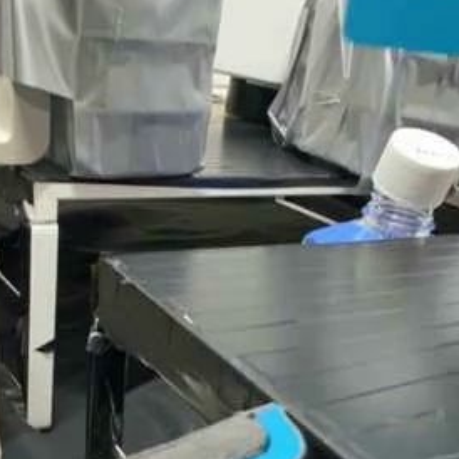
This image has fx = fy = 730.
Q1. How wide is the white cap from the gripper's point of view?
A1. 38 millimetres

